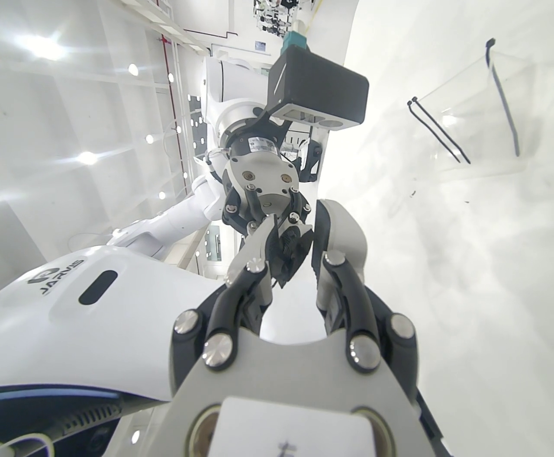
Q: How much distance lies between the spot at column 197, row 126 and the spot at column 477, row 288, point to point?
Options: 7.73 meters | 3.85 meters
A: 7.73 meters
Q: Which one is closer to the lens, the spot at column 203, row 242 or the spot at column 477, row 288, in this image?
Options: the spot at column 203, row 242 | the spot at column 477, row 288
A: the spot at column 477, row 288
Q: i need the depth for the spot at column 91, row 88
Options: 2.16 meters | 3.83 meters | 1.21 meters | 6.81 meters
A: 3.83 meters
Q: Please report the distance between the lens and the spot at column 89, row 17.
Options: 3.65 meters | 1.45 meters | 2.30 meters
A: 3.65 meters
